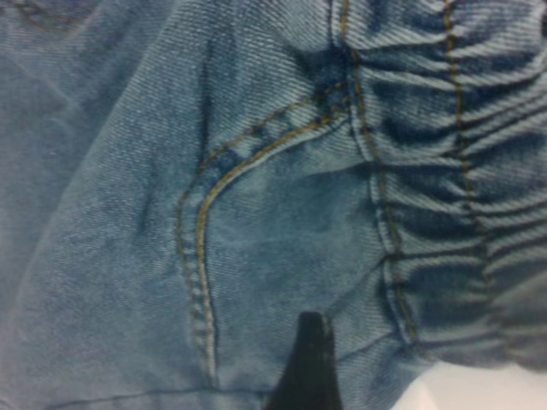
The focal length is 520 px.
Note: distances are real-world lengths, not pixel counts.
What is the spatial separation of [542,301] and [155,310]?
0.390 feet

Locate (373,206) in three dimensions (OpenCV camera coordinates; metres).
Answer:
(0.025, -0.001, 0.126)

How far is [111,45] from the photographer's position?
0.160m

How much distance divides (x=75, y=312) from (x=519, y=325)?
0.460 ft

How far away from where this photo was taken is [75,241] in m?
0.175

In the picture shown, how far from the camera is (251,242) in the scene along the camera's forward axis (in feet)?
0.497

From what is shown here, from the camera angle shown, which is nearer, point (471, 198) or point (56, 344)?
point (471, 198)

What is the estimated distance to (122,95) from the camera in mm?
156

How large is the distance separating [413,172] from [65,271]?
0.122 m

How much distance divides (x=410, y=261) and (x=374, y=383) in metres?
0.040

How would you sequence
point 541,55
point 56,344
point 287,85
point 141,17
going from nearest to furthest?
1. point 541,55
2. point 287,85
3. point 141,17
4. point 56,344

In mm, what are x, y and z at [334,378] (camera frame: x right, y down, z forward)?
(12, 31, 96)

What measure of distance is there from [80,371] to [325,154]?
0.129 meters

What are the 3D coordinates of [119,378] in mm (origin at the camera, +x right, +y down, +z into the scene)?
(-55, 62, 194)

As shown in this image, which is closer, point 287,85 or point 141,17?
point 287,85

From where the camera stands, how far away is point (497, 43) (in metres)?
0.101

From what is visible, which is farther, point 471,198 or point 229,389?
point 229,389

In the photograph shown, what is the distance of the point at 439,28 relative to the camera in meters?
0.105

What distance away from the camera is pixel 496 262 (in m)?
0.114

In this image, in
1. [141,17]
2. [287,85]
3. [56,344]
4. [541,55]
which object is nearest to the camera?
[541,55]

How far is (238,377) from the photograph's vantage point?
6.66 inches

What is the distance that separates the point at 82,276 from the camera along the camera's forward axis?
177 mm

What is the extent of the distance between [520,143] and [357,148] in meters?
0.034
